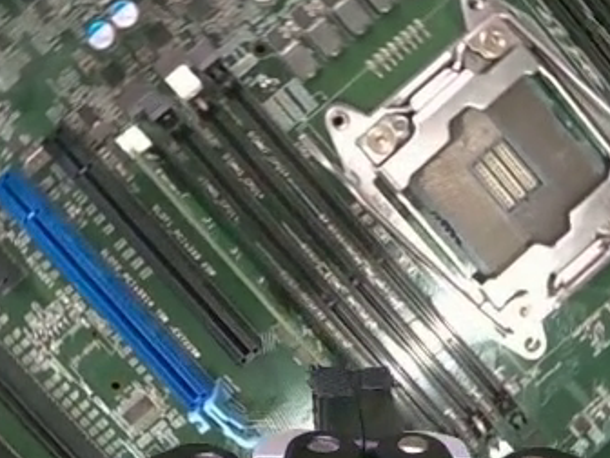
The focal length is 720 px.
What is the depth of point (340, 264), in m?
0.221
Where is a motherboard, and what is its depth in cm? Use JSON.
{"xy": [383, 88], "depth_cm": 22.2}
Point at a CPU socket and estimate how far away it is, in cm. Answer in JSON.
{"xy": [496, 162], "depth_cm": 22.4}
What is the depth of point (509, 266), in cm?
22.2
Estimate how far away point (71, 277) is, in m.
0.209
